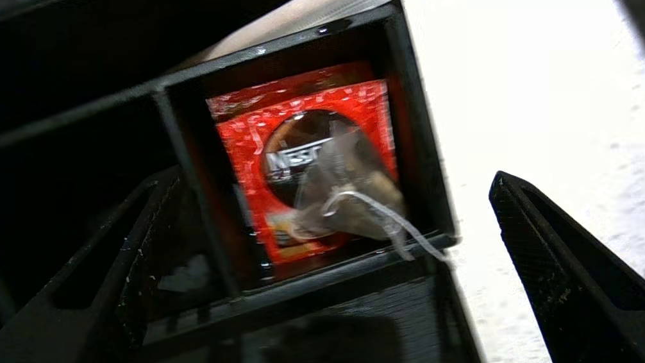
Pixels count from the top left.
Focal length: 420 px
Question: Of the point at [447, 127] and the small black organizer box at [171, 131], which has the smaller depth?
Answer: the small black organizer box at [171, 131]

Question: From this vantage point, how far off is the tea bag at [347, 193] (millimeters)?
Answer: 155 mm

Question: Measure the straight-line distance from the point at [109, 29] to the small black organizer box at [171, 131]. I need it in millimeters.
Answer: 46 mm

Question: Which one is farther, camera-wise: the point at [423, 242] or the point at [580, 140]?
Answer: the point at [580, 140]

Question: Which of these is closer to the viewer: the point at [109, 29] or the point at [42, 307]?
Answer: the point at [42, 307]

